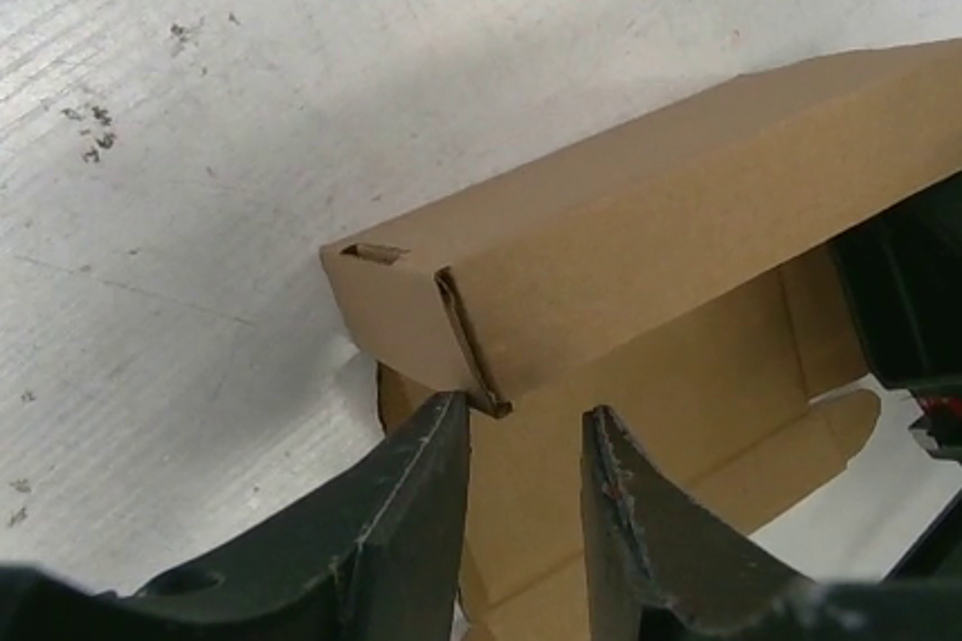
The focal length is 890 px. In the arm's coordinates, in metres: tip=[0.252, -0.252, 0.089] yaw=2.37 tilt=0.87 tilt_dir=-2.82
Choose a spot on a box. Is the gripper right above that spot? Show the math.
Box: pixel (643, 273)
Going straight down, the gripper lands at: (389, 350)
Error right in the image ≈ 0.019 m
Error up in the image ≈ 0.024 m
Image right, in the arm's axes = (cos(yaw), sin(yaw)) = (cos(2.37), sin(2.37)) = (-0.717, 0.697)
Image up, in the arm's axes = (-sin(yaw), cos(yaw)) = (-0.697, -0.717)
Move = error right × image right + error up × image up = 0.019 × (-0.717, 0.697) + 0.024 × (-0.697, -0.717) = (-0.030, -0.004) m
Goal = tip + move = (0.252, -0.252) + (-0.030, -0.004) = (0.222, -0.256) m
Distance to move = √((-0.030)² + (-0.004)²) = 0.030 m
Lined up (within 0.02 m)? 0.030 ≥ 0.02, so no
